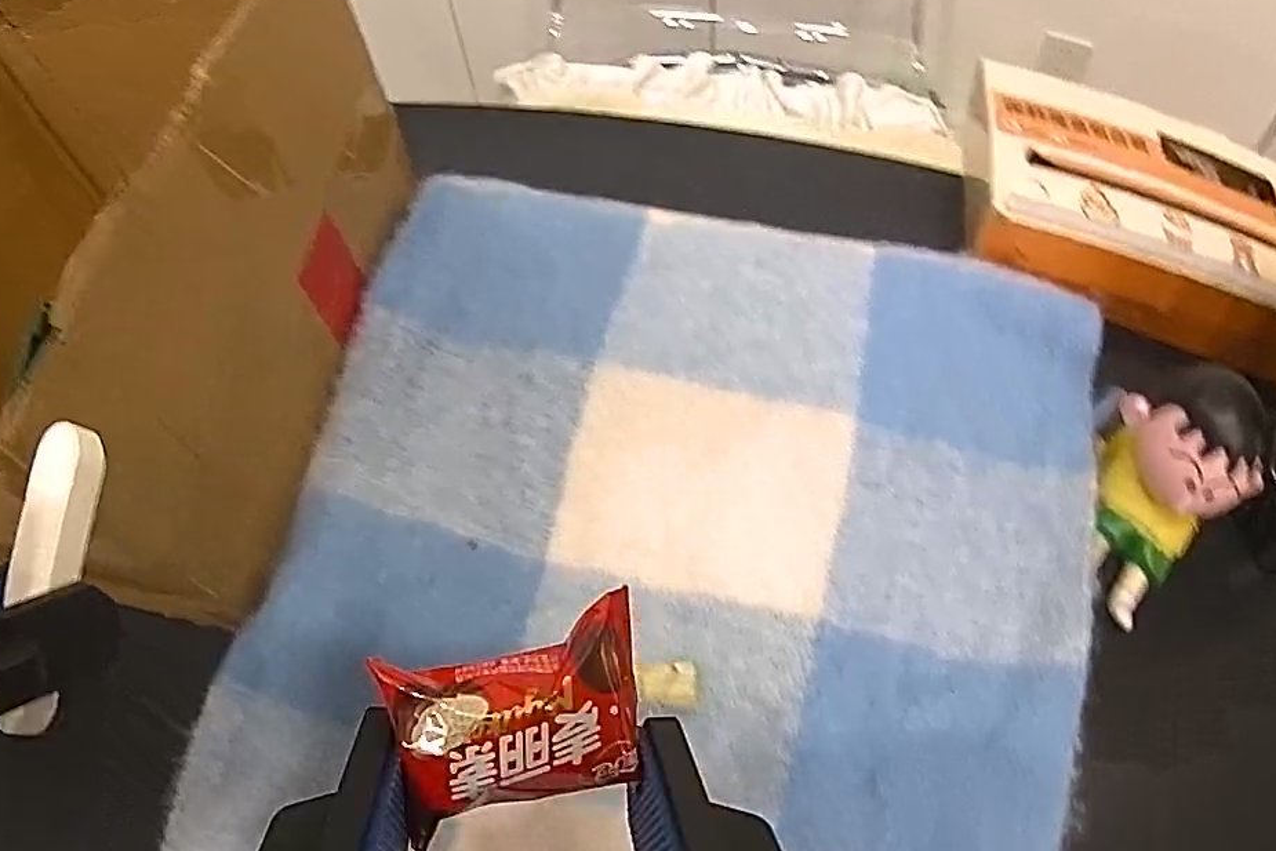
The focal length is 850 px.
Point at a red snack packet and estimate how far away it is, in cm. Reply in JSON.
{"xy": [535, 722], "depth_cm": 11.1}
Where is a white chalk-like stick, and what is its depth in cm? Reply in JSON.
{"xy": [68, 461], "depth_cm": 15.1}
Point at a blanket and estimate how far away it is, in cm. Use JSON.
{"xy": [826, 454], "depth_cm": 38.4}
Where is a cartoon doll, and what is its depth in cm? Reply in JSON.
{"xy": [1180, 461], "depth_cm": 29.7}
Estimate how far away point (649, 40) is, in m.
0.929
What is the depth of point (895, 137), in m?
0.818
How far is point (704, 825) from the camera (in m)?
0.088
